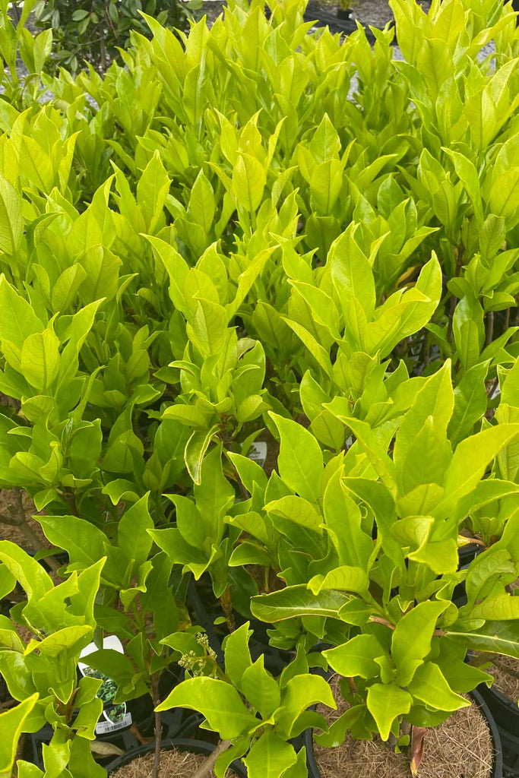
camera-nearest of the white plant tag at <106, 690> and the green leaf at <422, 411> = The green leaf.
